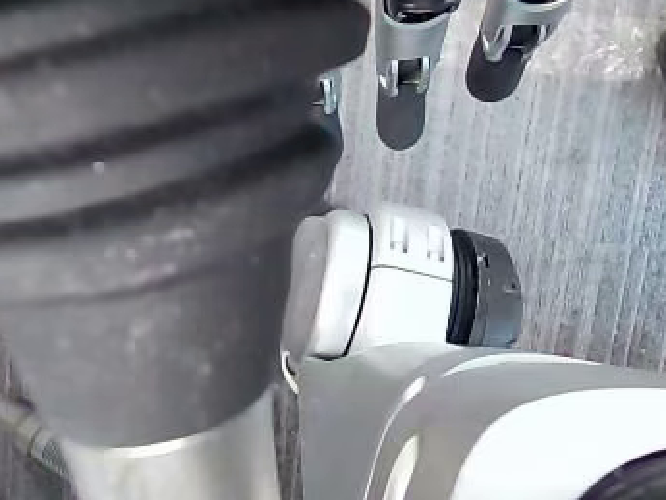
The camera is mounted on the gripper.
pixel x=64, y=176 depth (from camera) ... 1.9 inches
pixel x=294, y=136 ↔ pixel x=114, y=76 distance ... 0.7 inches
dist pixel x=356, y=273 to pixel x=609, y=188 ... 18.1 inches
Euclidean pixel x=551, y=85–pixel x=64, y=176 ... 24.3 inches
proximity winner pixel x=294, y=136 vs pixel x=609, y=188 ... pixel x=294, y=136
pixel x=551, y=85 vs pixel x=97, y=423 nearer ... pixel x=97, y=423
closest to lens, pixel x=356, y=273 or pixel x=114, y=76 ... pixel x=114, y=76
